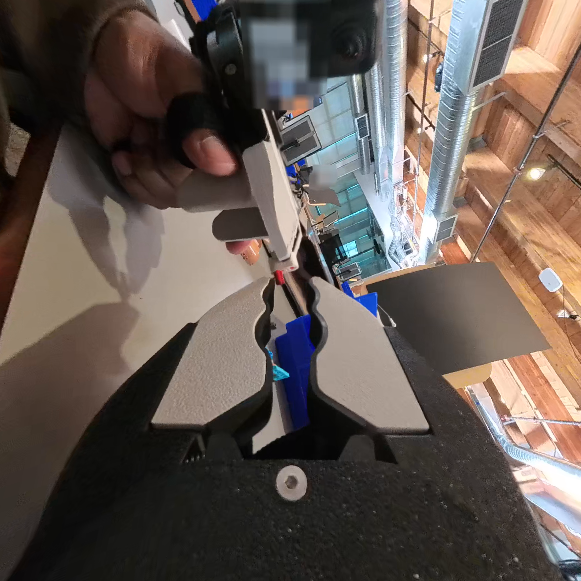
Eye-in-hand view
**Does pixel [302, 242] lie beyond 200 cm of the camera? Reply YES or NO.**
NO

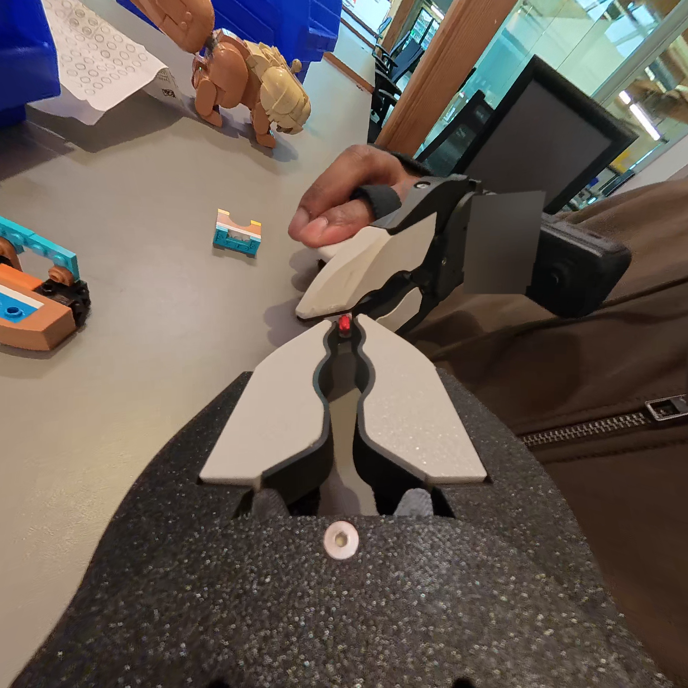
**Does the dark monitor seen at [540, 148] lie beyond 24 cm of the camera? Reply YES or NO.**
YES

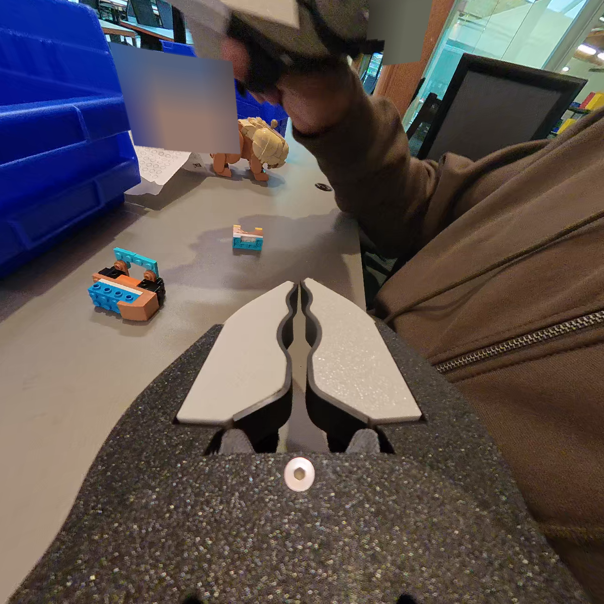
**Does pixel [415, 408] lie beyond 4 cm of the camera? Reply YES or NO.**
YES

